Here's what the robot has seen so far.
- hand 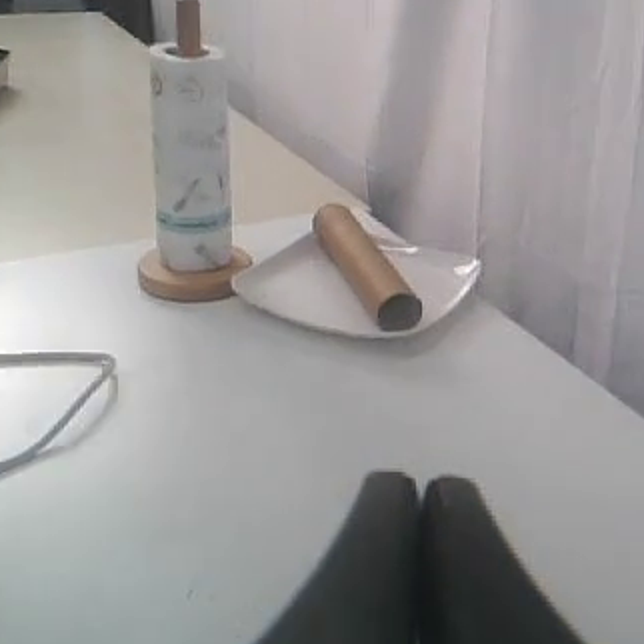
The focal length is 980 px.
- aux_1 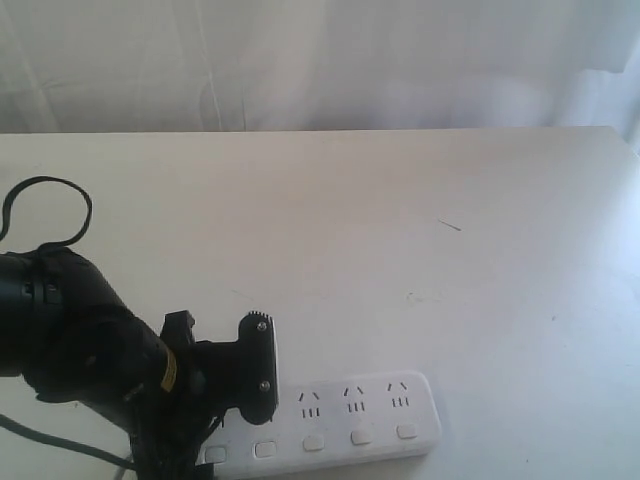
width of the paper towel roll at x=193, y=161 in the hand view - 0.074 m
